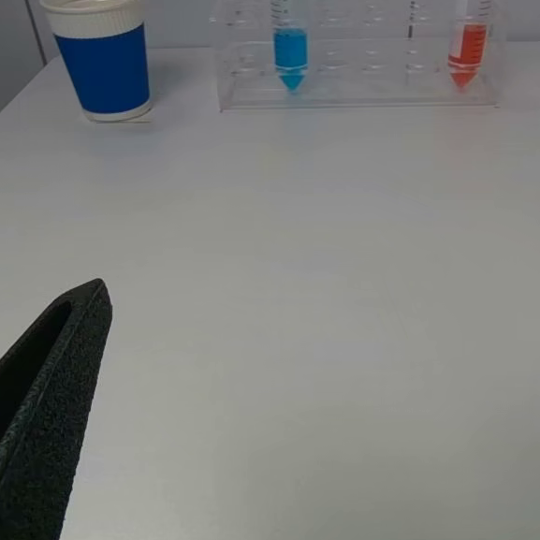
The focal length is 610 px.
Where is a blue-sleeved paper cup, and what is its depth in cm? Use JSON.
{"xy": [94, 10], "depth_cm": 43.9}
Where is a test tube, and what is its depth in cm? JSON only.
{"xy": [474, 38], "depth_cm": 50.0}
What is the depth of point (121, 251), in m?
0.366
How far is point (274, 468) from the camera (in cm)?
24.6
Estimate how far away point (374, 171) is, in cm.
43.3
